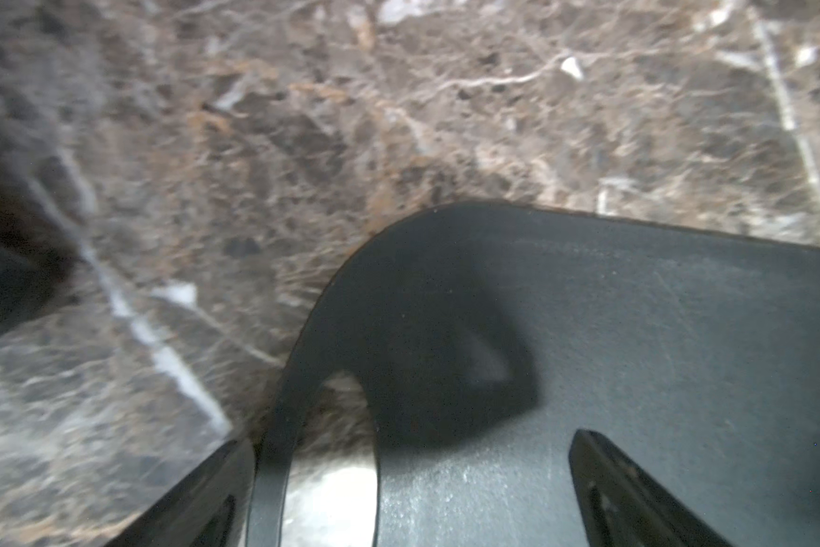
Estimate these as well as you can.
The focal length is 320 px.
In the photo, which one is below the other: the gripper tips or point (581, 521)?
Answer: point (581, 521)
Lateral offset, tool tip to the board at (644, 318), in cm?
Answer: 8.6 to the right
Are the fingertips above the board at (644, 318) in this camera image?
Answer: no
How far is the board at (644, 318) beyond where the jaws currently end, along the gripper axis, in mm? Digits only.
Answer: 33
